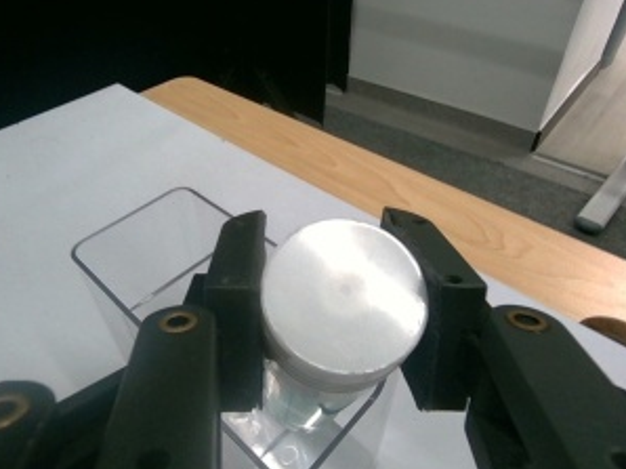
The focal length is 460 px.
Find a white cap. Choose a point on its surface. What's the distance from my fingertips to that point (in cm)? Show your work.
Where the fingertips would meet: pixel (318, 249), depth ≈ 11.2 cm
White cap: pixel (343, 289), depth ≈ 8.1 cm
Forward = object depth − fingertip depth = 8.1 − 11.2 = -3.1 cm
Right of the fingertips ≈ 0.2 cm
Down from the fingertips ≈ 0.5 cm
Total distance = √(forward² + right² + down²) = √((-3.1)² + 0.2² + 0.5²) = 3.1 cm
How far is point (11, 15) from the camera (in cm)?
73.5
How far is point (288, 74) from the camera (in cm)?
130.7
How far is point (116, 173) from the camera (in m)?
0.41
